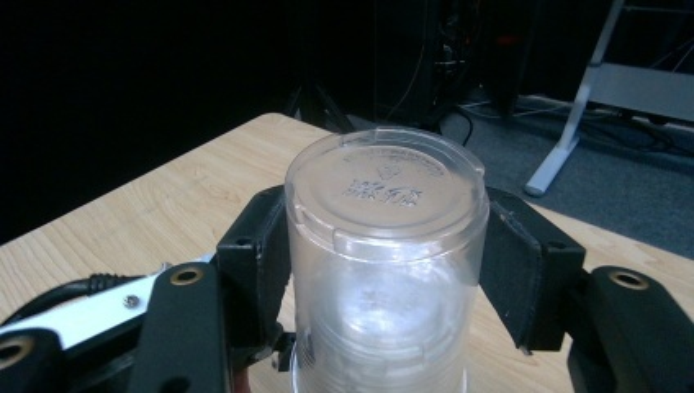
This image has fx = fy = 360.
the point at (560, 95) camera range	186.9 centimeters
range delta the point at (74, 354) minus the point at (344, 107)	-158.2 centimeters
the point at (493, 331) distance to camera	28.9 centimeters
